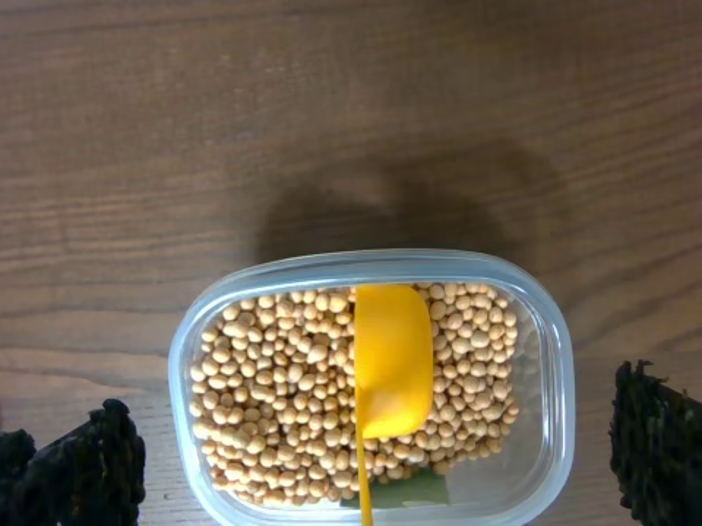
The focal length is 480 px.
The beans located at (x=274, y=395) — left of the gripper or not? Yes
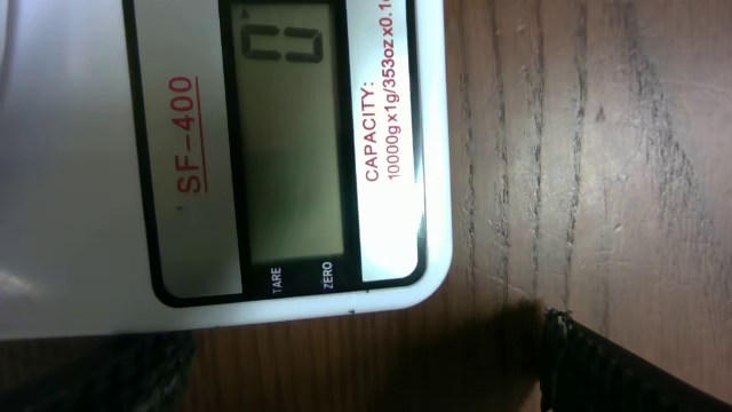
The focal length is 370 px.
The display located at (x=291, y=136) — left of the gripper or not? Yes
